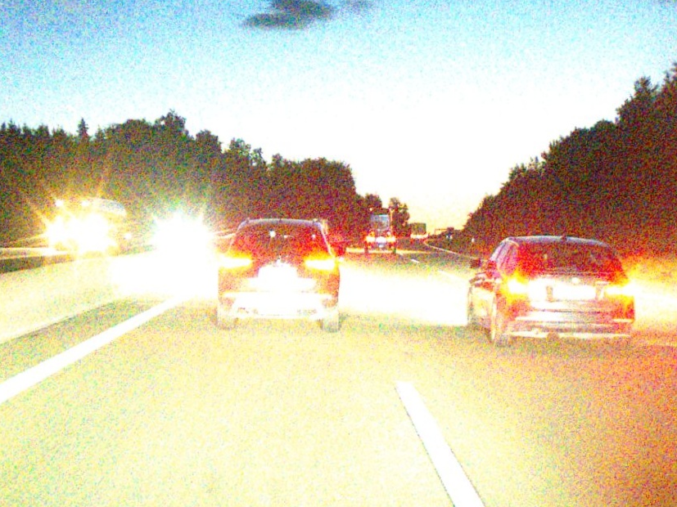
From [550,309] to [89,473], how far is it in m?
7.98

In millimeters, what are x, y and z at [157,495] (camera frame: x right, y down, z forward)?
(-1024, 1307, 7505)

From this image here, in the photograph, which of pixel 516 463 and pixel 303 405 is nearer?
pixel 516 463

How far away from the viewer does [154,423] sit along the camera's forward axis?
10.2 meters

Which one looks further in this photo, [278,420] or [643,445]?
[278,420]

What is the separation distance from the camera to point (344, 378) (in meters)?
13.4

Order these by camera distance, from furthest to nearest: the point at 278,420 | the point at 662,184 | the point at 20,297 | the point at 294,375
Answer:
the point at 662,184, the point at 20,297, the point at 294,375, the point at 278,420

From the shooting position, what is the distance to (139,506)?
7.20 m

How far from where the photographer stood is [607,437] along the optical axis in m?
9.83

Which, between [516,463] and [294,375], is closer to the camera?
[516,463]

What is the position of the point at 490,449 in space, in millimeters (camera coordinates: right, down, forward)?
(1064, 1305, 9287)

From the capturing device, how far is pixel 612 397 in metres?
12.2

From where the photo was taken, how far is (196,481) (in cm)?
790

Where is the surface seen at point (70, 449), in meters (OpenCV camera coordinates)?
(-1.83, 1.27, 9.02)

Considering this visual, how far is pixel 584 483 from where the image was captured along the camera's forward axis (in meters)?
8.10

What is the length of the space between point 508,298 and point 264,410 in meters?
6.24

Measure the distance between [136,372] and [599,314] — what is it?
5262 mm

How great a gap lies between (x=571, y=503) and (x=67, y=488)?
289cm

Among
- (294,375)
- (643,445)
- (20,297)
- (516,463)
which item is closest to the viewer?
(516,463)

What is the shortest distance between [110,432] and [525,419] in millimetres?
3330

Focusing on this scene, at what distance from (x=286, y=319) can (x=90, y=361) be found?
9.76 feet

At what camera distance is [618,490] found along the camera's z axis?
7.90 m

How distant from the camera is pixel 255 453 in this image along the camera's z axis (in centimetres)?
896
